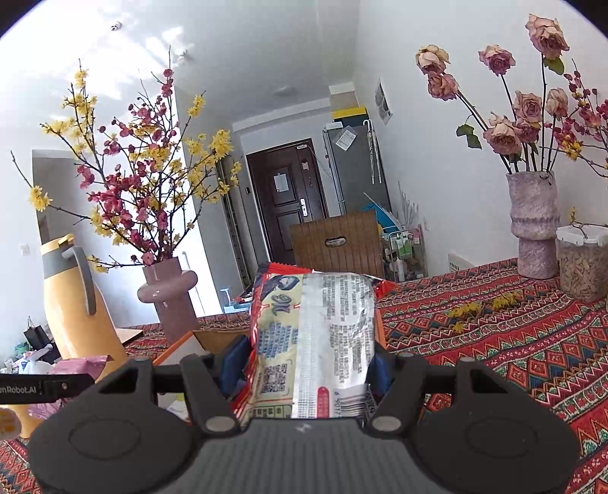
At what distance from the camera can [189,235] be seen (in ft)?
9.158

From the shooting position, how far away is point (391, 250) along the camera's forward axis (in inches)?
79.74

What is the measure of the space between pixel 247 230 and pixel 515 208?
149.60 inches

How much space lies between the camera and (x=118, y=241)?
501 millimetres

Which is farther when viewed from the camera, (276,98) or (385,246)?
(276,98)

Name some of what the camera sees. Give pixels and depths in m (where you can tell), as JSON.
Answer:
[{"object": "patterned tablecloth", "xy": [513, 342], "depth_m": 0.316}, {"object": "pink packet", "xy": [78, 367], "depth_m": 0.175}, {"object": "jar", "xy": [581, 262]}]

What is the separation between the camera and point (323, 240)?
1.245 meters

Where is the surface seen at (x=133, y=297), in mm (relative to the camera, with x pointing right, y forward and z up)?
(-2099, 3001, -285)

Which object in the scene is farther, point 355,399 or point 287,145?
point 287,145

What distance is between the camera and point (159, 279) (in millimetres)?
560

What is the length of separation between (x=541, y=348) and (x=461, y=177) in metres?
1.048

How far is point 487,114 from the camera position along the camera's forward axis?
27.30 inches

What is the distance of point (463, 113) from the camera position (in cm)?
86.6

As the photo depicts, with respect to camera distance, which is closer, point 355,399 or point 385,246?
point 355,399

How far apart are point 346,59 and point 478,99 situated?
2.490 metres

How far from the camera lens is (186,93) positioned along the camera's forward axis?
2.634m

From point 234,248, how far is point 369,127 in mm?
2235

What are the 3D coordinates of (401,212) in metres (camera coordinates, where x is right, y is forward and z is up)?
(0.888, 2.453, 0.568)
